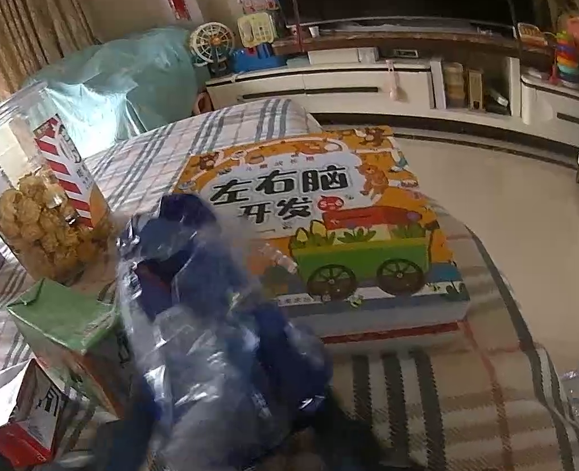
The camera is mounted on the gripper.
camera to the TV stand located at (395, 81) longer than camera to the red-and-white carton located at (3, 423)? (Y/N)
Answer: Y.
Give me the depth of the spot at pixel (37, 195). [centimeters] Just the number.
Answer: 20.1
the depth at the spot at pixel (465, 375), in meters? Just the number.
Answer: 0.112
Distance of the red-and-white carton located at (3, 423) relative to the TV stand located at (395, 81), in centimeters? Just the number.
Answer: 154.8
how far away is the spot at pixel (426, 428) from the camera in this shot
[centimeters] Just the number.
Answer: 10.0
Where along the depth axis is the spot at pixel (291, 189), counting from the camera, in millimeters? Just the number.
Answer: 201
